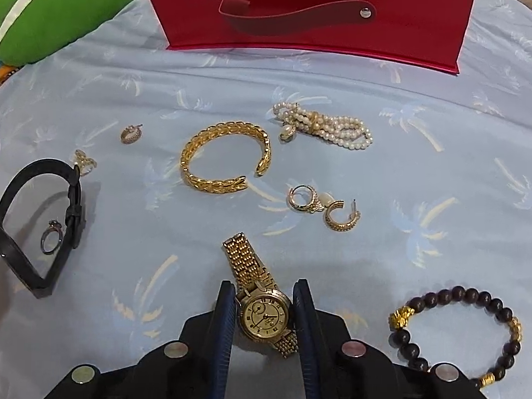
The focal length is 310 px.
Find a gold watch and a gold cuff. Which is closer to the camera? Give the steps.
Gold watch: pixel (264, 306), depth ≈ 11.1 cm
Gold cuff: pixel (217, 131), depth ≈ 21.2 cm
Compare the depths: 11.1 < 21.2
Closer: gold watch
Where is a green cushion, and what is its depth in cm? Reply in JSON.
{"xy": [68, 0], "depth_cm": 38.3}
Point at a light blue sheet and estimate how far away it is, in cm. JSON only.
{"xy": [514, 178], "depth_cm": 16.7}
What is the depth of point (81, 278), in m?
0.158
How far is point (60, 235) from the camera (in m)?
0.177
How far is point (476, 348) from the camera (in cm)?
11.4
